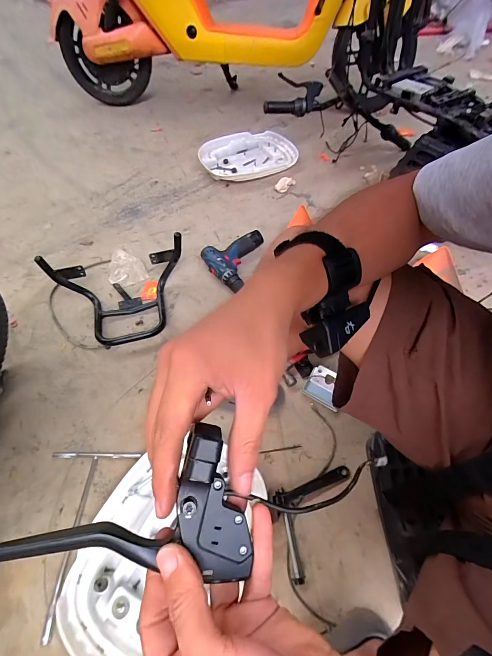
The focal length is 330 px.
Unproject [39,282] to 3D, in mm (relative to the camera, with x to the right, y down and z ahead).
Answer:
(-583, -127, 942)

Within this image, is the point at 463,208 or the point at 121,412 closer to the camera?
the point at 463,208

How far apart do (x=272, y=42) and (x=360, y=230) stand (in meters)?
1.600

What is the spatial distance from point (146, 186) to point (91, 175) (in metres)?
0.217

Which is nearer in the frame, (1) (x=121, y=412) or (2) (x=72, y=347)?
(1) (x=121, y=412)

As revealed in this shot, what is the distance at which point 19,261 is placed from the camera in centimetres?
100.4

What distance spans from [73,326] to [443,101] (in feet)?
3.875

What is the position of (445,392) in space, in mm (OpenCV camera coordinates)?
(214, 69, 358)

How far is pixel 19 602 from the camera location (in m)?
0.553

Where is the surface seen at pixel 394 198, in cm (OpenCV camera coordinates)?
(13.9, -12.2, 31.3)

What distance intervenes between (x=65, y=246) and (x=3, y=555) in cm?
105.4

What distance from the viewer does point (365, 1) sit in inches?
48.12

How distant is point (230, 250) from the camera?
38.33 inches

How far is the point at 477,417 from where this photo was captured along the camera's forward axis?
1.171ft

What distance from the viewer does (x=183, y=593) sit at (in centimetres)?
16.9

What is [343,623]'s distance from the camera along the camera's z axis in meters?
0.528

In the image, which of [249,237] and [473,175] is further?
[249,237]

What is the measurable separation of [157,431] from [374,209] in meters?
0.271

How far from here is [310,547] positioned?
59.4 cm

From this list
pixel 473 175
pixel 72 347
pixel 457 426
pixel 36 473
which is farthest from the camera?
pixel 72 347

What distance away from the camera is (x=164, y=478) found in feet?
0.611

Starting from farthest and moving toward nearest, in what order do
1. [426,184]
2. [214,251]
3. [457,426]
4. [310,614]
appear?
[214,251], [310,614], [457,426], [426,184]

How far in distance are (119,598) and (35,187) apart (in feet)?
4.286
